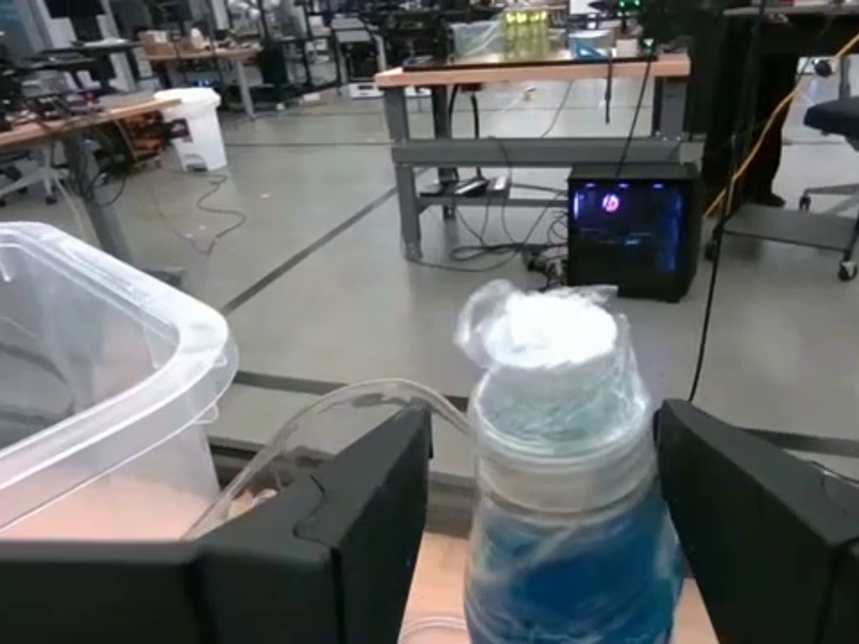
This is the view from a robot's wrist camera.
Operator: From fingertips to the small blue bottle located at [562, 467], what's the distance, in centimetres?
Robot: About 1.4 centimetres.
